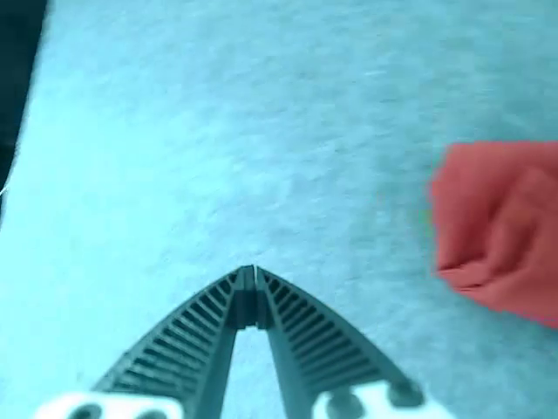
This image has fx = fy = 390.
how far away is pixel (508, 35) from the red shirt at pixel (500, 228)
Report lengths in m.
0.152 meters
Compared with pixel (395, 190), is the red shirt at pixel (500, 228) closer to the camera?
yes
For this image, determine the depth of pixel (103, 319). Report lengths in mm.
359 millimeters
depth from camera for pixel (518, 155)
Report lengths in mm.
253 millimeters
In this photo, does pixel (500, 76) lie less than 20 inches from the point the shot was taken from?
yes
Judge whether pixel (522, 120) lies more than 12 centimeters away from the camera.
yes
